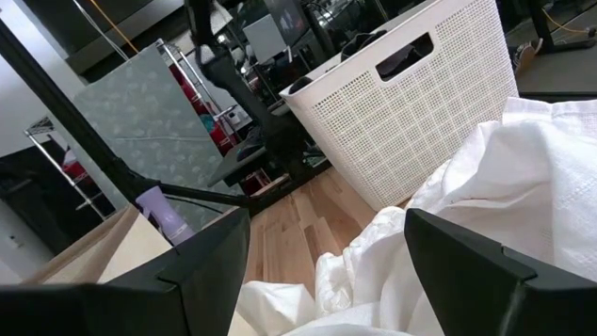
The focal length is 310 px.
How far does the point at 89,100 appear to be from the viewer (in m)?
2.47

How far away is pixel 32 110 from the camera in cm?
252.6

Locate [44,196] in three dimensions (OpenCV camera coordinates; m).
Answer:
(-2.119, 0.236, 2.537)

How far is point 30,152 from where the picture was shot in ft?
8.21

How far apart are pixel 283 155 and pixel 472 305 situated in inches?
27.69

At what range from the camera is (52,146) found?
99.14 inches

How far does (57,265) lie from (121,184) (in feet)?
1.85

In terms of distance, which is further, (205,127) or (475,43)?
(205,127)

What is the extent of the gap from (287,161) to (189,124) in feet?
7.00

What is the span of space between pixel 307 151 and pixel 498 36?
50.2cm

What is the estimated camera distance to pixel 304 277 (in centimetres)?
44.0

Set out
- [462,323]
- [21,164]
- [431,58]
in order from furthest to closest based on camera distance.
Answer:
[21,164], [431,58], [462,323]

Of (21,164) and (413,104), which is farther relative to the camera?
(21,164)

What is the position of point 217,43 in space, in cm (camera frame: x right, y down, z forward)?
(-19.6, -29.9, 73.8)

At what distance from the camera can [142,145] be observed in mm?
2625

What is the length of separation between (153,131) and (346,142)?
2.58 m

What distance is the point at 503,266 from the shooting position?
64mm

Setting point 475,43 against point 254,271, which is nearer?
point 475,43

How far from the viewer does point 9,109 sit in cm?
249.3

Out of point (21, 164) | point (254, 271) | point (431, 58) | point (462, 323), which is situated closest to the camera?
point (462, 323)

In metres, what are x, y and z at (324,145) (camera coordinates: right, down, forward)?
(0.036, -0.031, 0.427)

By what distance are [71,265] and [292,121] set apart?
557 millimetres

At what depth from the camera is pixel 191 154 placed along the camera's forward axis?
273.0 cm
